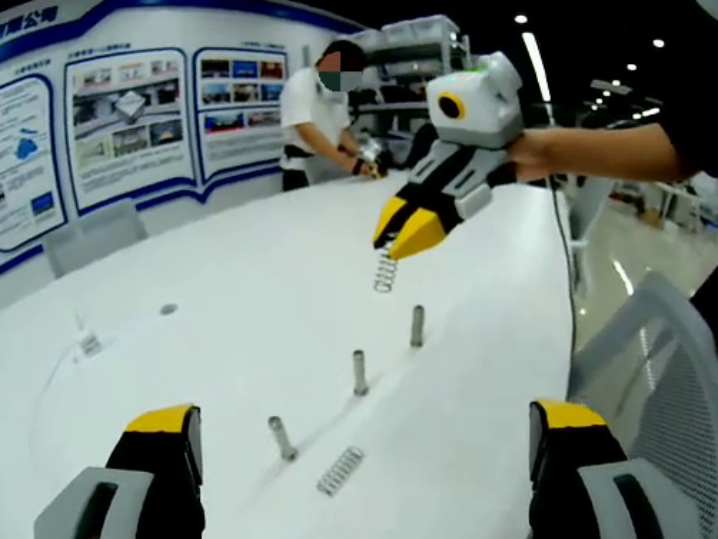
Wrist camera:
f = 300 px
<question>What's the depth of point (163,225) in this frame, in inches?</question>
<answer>74.5 in</answer>
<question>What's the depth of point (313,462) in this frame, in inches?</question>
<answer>9.3 in</answer>
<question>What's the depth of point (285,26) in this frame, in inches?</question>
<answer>83.4 in</answer>
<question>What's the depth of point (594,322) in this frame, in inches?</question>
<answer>57.2 in</answer>
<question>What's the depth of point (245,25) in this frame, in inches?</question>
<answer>71.5 in</answer>
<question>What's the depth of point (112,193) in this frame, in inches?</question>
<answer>58.5 in</answer>
